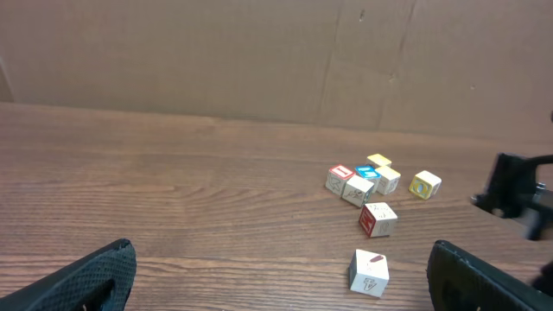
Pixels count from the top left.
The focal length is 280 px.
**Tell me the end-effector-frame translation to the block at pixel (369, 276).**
8.7 centimeters to the right, 14.6 centimeters down and 11.6 centimeters forward

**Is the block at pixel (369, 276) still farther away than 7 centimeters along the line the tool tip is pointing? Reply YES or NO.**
YES

